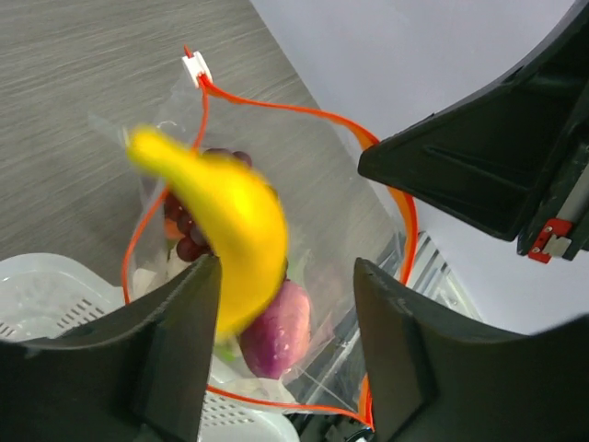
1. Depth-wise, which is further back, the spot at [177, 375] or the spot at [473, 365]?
the spot at [177, 375]
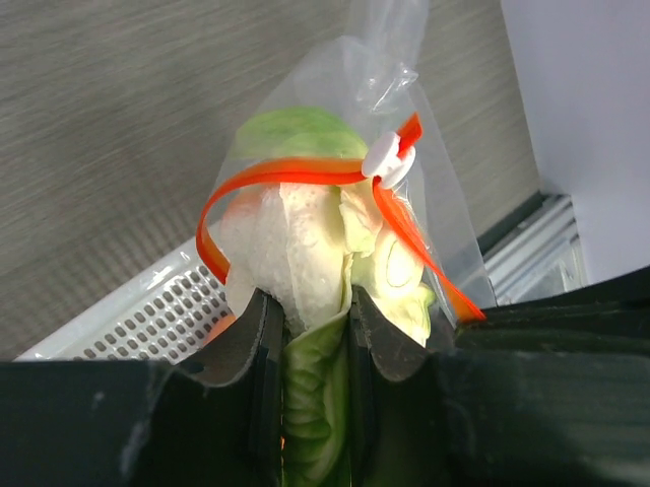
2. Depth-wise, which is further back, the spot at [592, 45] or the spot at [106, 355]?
the spot at [592, 45]
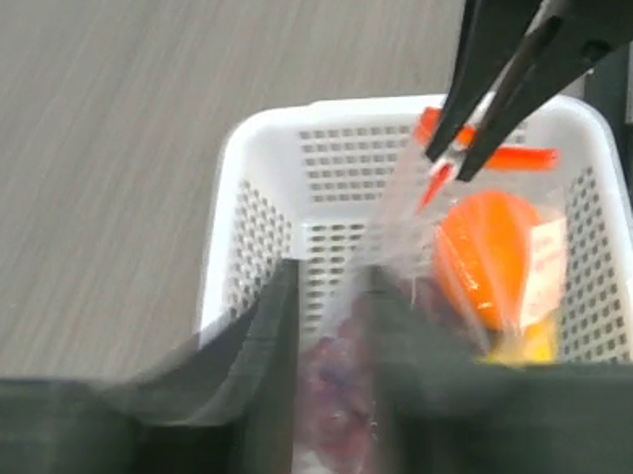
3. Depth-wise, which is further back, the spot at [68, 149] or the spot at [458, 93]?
the spot at [68, 149]
